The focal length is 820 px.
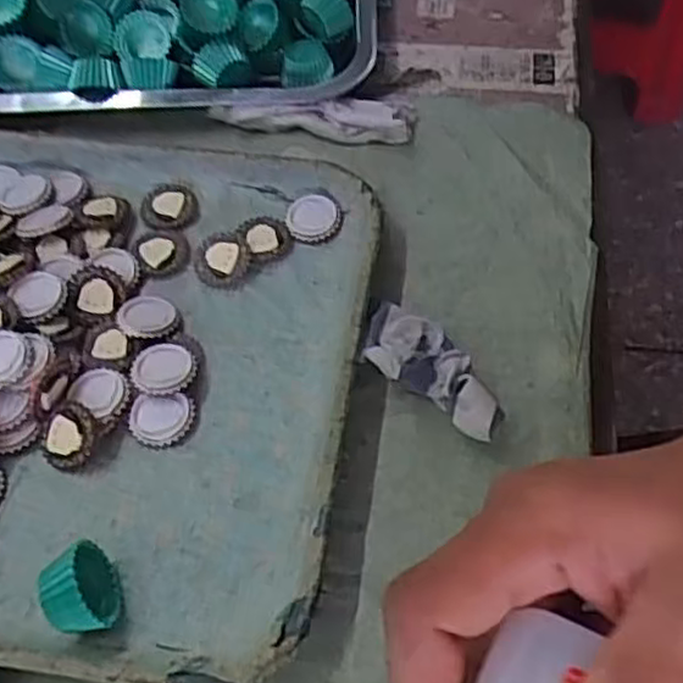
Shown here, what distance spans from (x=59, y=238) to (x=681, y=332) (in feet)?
3.623

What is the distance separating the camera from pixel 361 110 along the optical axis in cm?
44.5

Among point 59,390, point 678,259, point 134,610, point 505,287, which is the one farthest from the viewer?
point 678,259

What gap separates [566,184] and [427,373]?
0.154 metres

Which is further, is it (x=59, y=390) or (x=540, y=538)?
(x=59, y=390)

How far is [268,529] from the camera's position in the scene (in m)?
0.328

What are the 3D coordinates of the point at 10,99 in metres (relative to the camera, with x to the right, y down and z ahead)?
(-0.184, -0.135, 0.456)

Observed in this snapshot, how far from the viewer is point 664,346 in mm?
1265

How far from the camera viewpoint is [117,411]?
0.352 metres

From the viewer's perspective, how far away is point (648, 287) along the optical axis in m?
1.332

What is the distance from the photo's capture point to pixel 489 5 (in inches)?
20.26

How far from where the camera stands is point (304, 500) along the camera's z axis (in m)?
0.329

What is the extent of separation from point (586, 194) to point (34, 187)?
290mm

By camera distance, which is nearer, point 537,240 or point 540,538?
point 540,538

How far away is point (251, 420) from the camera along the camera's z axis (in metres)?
0.360

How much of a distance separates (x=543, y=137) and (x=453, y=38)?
0.322 feet

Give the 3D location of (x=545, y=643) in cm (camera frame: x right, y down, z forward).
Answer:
(5.4, 8.0, 21.7)

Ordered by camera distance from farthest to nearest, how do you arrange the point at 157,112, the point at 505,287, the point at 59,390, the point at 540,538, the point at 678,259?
the point at 678,259, the point at 157,112, the point at 505,287, the point at 59,390, the point at 540,538

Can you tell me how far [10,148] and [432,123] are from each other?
0.230 meters

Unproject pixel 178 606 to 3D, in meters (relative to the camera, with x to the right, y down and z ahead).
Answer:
(-0.062, 0.101, 0.314)

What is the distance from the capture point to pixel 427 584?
0.706 ft

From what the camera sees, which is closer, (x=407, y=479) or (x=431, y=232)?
(x=407, y=479)

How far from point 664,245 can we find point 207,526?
1.228 meters
